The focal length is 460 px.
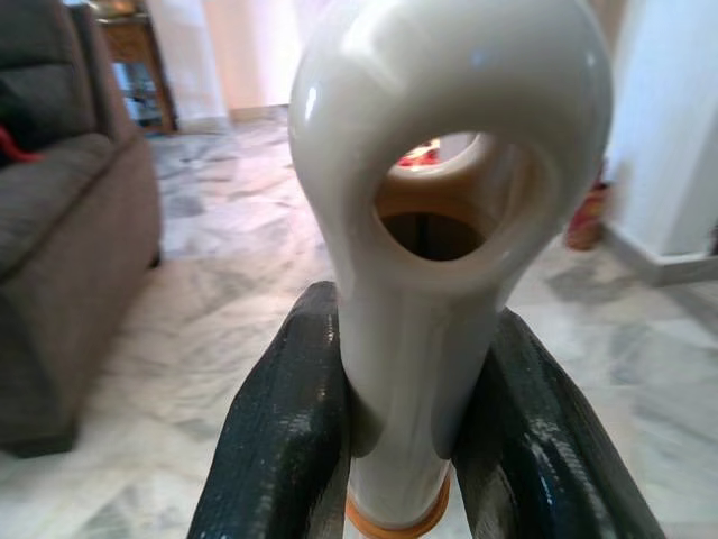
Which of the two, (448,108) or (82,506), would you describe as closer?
(448,108)

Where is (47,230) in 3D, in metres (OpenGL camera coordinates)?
(-0.611, 0.070, -0.875)

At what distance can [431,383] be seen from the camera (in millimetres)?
60

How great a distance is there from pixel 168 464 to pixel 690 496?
100.8 cm

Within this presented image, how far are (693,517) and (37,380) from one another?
3.983 ft

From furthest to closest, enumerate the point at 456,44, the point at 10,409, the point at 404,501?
the point at 10,409
the point at 404,501
the point at 456,44

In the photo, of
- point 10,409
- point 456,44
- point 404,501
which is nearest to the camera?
point 456,44

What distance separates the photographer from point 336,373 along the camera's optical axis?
0.220 ft

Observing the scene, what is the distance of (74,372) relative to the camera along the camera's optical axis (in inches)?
37.20

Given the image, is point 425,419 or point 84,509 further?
point 84,509

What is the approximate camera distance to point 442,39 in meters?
0.053

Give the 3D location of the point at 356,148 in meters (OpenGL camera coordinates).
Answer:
(-0.001, 0.016, -0.062)

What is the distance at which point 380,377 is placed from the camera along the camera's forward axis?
6.2 cm

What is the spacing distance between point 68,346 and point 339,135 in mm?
1060

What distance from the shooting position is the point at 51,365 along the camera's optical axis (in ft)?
2.846

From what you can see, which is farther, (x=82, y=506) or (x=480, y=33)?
(x=82, y=506)

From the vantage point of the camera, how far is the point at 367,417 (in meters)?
0.068

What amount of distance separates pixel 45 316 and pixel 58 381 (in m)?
0.137

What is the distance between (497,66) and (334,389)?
0.157 feet

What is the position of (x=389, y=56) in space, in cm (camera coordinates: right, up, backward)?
(0.3, 2.4, -5.3)

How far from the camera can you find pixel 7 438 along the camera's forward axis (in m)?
0.909

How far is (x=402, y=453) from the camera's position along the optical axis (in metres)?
0.073

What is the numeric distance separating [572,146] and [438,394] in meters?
0.042
